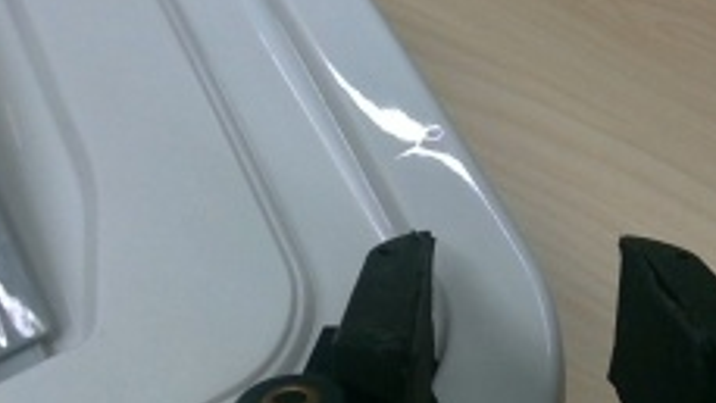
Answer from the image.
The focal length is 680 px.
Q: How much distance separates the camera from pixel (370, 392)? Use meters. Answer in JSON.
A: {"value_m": 0.073}
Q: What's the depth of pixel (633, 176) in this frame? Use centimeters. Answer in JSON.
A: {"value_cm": 25.9}
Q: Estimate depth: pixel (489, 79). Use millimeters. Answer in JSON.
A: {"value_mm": 288}
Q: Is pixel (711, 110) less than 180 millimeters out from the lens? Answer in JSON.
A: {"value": false}
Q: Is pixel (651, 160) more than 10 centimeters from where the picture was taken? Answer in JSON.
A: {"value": true}
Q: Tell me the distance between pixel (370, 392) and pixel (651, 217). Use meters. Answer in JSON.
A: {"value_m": 0.210}
